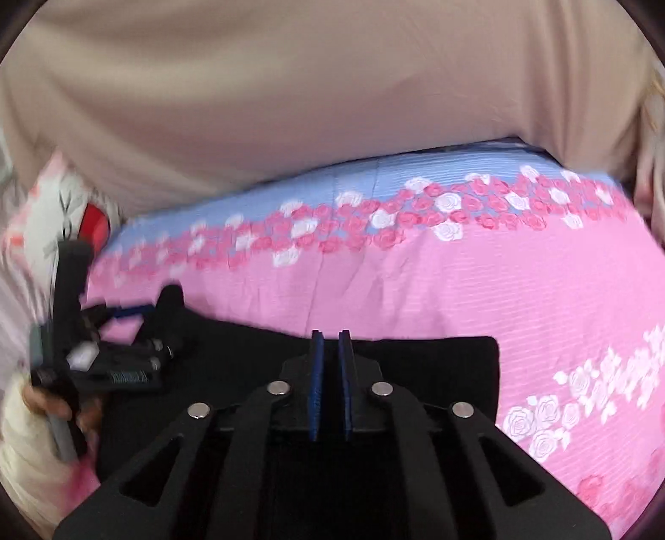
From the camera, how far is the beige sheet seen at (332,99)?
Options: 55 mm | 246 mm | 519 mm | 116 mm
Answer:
246 mm
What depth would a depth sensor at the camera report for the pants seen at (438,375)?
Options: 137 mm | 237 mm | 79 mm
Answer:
137 mm
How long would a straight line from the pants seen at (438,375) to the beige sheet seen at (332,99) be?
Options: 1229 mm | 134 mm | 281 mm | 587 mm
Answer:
281 mm
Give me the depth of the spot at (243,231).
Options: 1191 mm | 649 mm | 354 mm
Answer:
354 mm
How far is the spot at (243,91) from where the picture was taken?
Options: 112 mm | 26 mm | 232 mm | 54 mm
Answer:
232 mm
